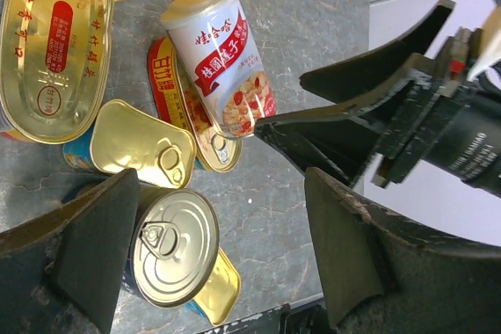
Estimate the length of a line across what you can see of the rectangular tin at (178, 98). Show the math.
Actual size: about 14.1 cm
Edge pixels: (148, 55), (229, 169)
Apparent size = sqrt((229 - 148)^2 + (169 - 55)^2) = 140 px
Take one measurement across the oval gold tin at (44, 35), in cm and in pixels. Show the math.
Actual size: about 7.1 cm
Edge pixels: (0, 32), (110, 40)
Apparent size = sqrt((110 - 0)^2 + (40 - 32)^2) = 110 px
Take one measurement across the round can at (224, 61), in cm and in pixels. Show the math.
Actual size: about 6.1 cm
Edge pixels: (191, 78), (256, 45)
Apparent size = sqrt((256 - 191)^2 + (78 - 45)^2) = 73 px
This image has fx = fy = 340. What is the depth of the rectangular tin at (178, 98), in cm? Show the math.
Distance from the camera = focal length * actual size / apparent size = 340 * 14.1 / 140 = 34.2 cm
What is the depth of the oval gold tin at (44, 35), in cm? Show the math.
Distance from the camera = focal length * actual size / apparent size = 340 * 7.1 / 110 = 21.9 cm
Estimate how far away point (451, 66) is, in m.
0.163
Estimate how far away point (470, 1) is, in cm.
79.2
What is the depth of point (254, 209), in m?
0.468
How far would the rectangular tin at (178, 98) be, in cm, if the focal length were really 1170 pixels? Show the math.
Distance from the camera = focal length * actual size / apparent size = 1170 * 14.1 / 140 = 117.8 cm
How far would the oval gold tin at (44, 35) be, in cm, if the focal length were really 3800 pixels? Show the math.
Distance from the camera = focal length * actual size / apparent size = 3800 * 7.1 / 110 = 245.3 cm
